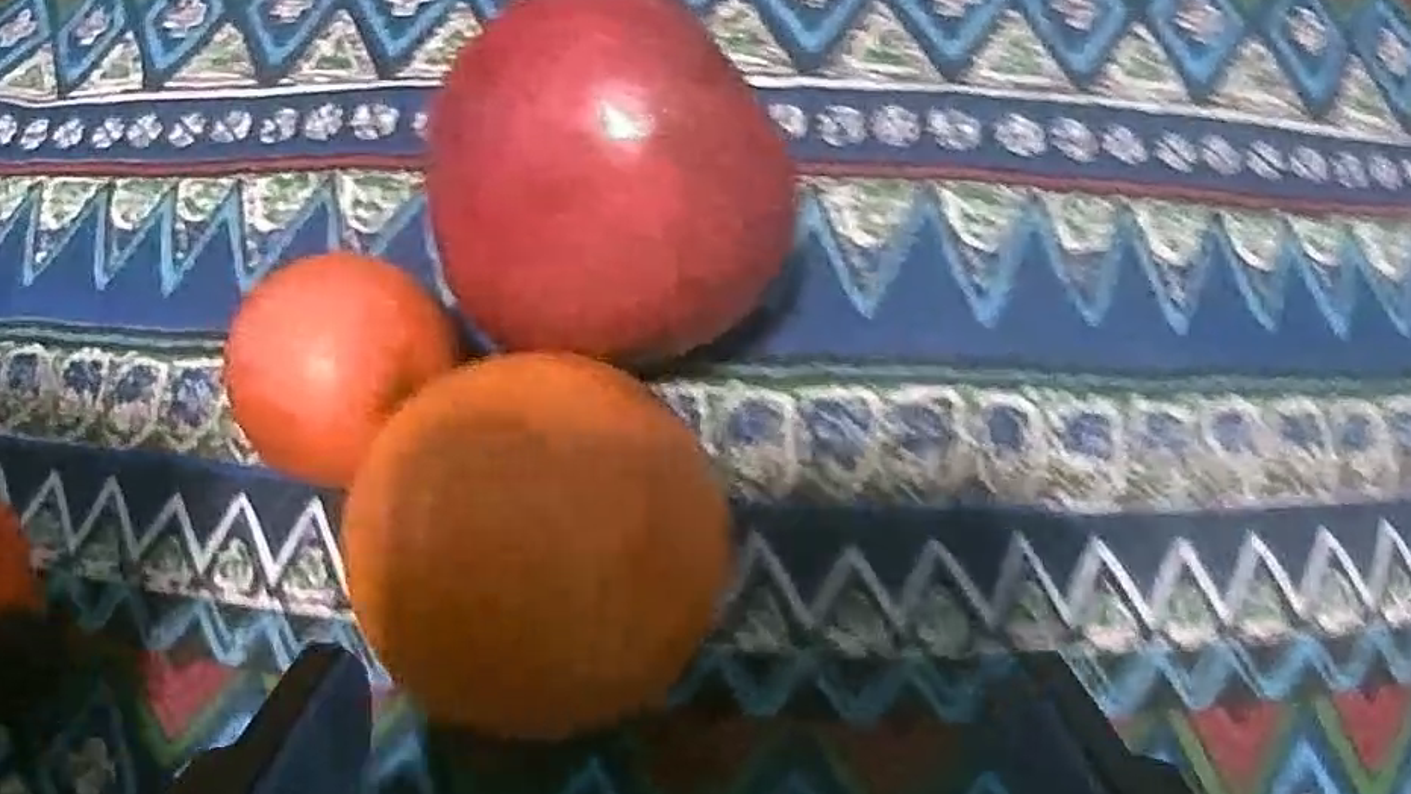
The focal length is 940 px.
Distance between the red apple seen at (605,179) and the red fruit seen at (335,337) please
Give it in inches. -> Straight line: 2.2 inches.
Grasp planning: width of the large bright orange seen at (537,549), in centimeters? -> Probably around 6.0 centimeters.
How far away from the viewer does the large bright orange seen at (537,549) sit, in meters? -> Approximately 0.128 meters.
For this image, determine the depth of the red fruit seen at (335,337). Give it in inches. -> 6.1 inches from the camera.
